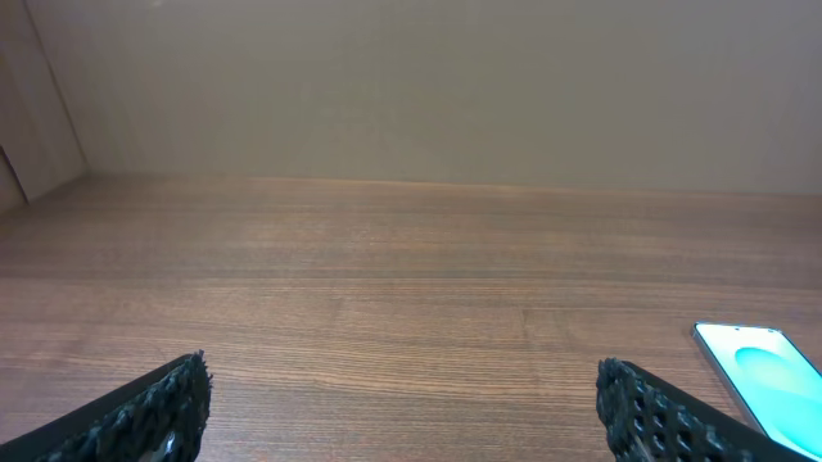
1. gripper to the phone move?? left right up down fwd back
26.8 cm to the right, 16.0 cm down, 15.6 cm forward
